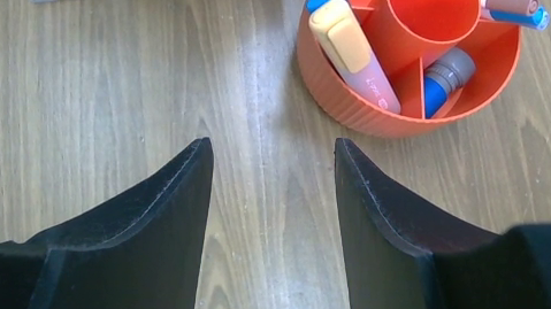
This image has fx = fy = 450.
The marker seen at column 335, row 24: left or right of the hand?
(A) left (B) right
(B) right
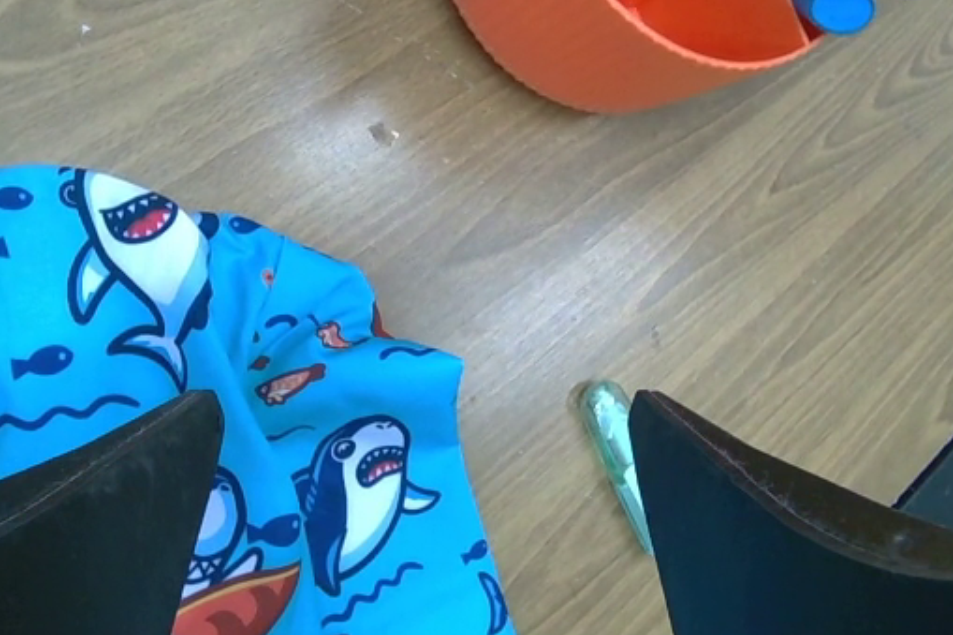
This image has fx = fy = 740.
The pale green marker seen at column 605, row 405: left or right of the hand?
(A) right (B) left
(A) right
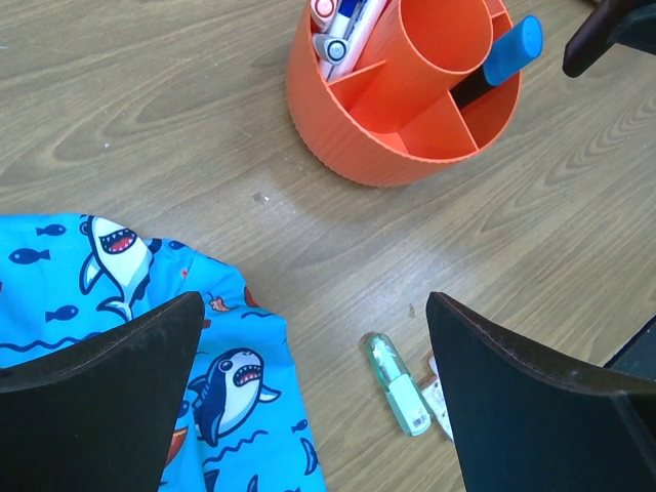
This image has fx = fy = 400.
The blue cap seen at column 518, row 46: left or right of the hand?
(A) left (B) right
(B) right
